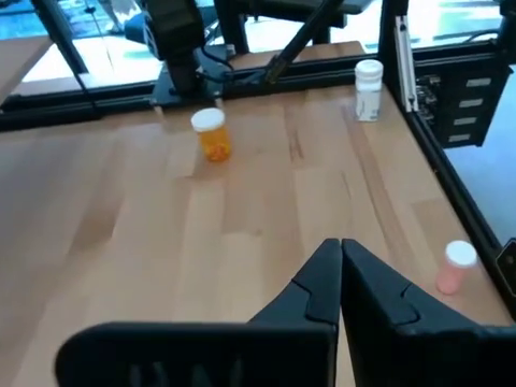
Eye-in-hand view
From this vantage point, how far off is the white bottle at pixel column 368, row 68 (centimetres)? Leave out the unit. 51.1
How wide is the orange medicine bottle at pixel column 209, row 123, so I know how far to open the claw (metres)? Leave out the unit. 0.038
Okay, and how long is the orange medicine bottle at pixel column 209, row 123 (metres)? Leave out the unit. 0.075
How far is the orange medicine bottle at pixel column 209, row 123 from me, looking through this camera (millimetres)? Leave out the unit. 469
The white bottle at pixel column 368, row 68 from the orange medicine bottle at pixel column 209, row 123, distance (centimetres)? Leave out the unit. 24.3
